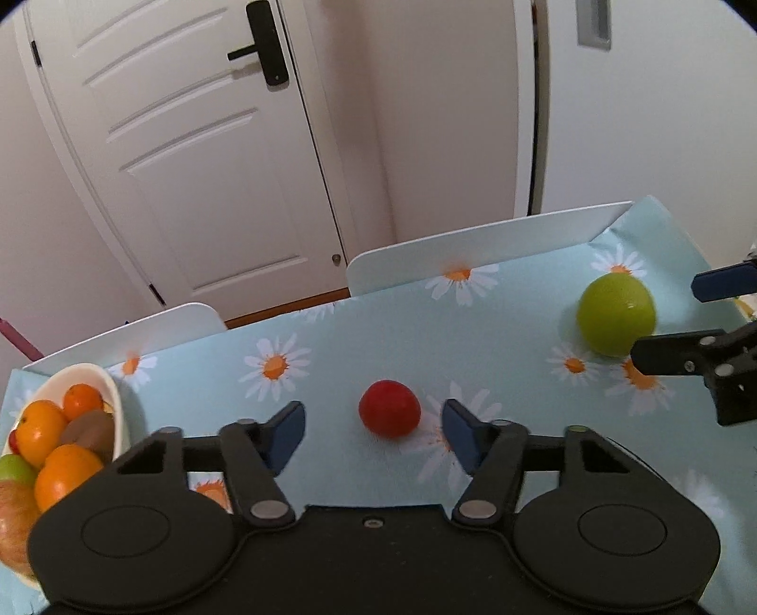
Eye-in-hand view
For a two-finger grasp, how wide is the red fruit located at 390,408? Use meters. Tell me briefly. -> About 0.034 m across.
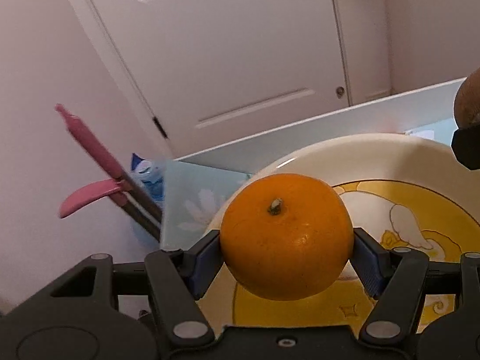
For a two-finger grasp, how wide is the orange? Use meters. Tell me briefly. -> About 0.055 m across.
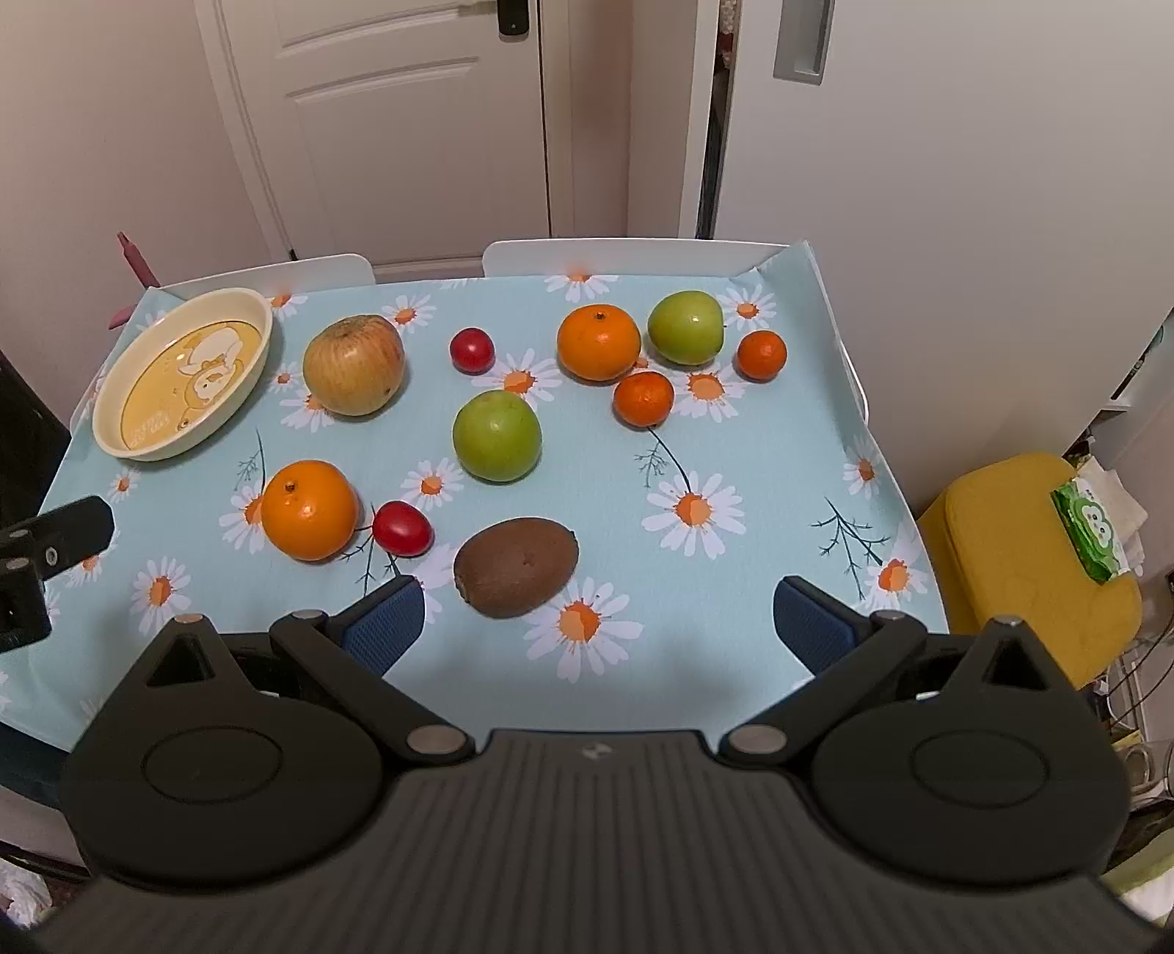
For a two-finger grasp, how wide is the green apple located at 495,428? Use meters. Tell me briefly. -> About 0.054 m across.
